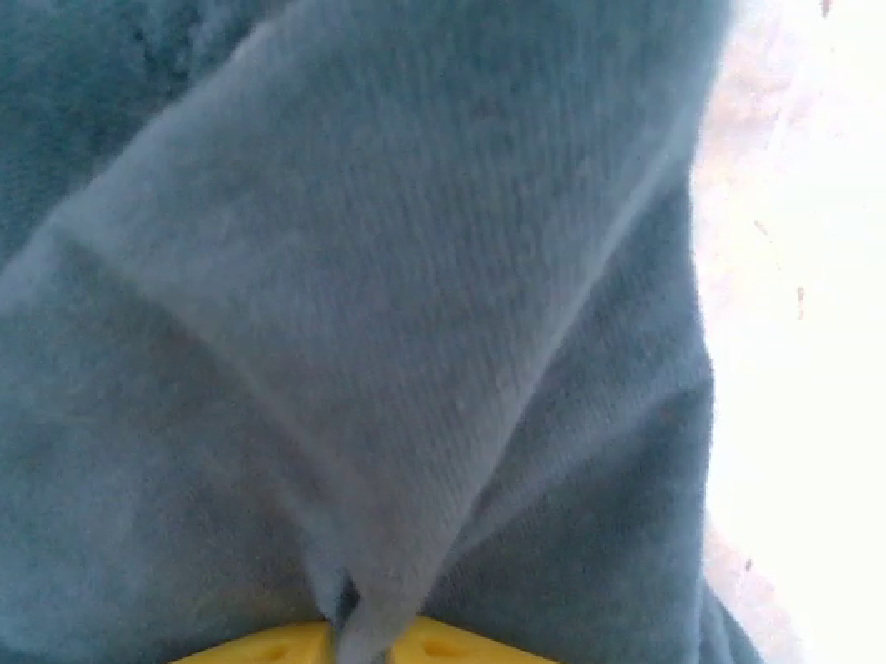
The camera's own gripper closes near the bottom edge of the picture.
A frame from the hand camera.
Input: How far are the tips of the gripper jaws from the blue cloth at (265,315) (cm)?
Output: 5.1
